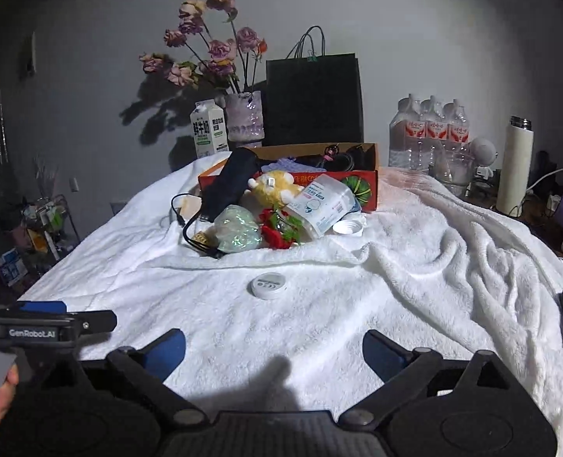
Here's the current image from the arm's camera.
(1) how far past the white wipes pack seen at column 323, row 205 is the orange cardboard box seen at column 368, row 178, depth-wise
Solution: 6.4 centimeters
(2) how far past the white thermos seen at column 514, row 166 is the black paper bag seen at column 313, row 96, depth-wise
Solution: 26.9 centimeters
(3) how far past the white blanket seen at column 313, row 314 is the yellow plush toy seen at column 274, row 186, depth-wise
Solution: 12.2 centimeters
